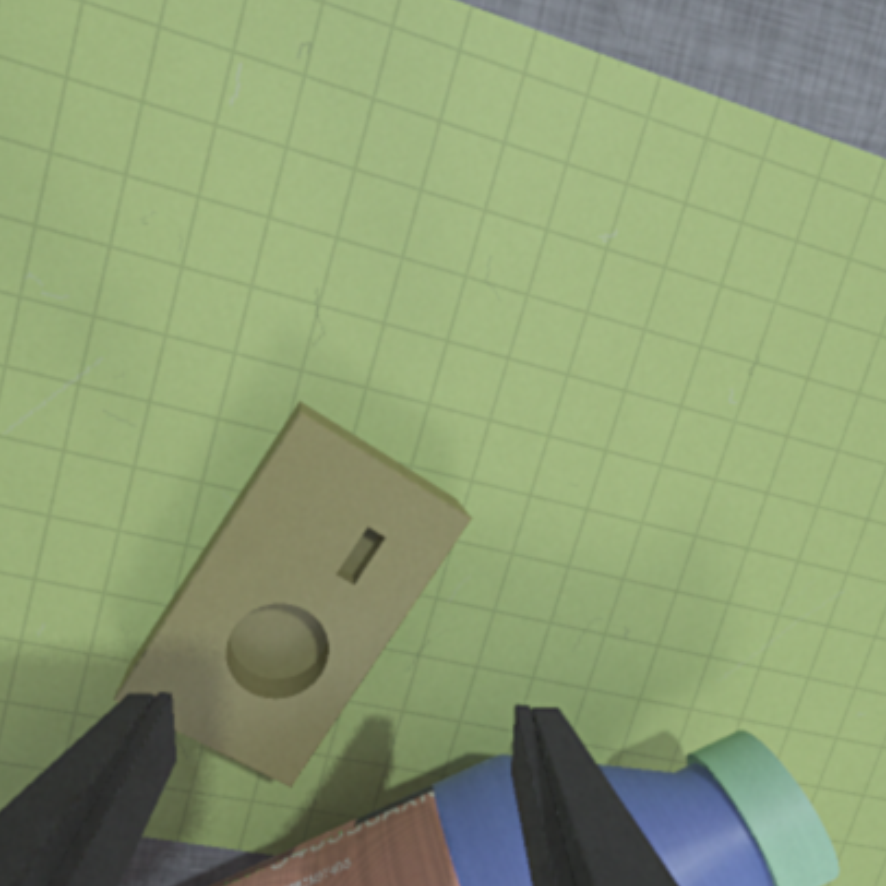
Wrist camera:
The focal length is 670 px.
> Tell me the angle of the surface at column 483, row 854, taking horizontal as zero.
72°
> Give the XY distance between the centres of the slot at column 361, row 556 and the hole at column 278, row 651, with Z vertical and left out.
2.7 cm
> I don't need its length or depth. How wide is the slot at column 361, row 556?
0.5 cm
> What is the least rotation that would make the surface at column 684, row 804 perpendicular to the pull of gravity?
76°
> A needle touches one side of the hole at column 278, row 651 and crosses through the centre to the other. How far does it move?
2.2 cm
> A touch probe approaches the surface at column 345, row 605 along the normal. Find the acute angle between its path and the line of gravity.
0°
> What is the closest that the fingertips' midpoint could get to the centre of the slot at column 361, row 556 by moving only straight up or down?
1.7 cm
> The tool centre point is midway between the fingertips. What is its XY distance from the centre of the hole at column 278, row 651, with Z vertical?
1.2 cm
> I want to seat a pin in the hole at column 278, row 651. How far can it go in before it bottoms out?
0.8 cm
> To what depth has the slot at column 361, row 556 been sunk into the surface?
0.5 cm
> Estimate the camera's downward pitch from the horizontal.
73°
